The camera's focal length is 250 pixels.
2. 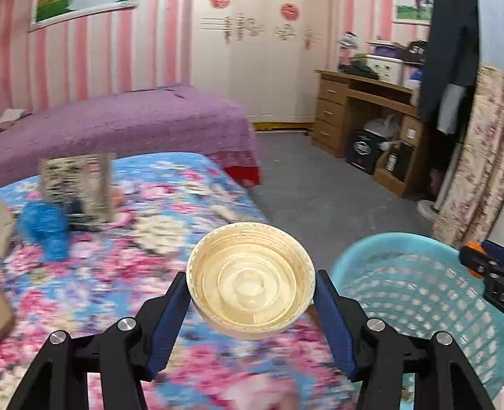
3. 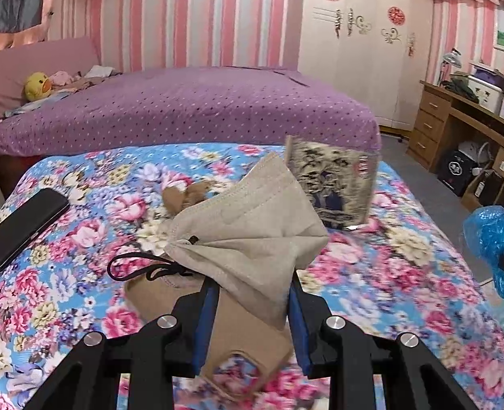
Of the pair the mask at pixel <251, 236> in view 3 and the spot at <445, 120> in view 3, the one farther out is the spot at <445, 120> in view 3.
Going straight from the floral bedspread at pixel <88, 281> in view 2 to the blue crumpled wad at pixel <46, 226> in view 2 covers 8.3 cm.
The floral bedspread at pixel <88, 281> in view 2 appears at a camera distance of 20.6 cm.
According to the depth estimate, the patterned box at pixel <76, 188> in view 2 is 25.8 cm from the camera.
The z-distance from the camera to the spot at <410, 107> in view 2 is 126.9 cm.
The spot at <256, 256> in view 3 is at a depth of 10.2 cm.
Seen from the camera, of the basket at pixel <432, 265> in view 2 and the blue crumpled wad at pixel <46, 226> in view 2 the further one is the basket.
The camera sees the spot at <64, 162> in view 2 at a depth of 24.8 cm.
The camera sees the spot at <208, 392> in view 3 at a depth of 13.8 cm.
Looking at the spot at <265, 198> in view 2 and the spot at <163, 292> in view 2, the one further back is the spot at <265, 198> in view 2.
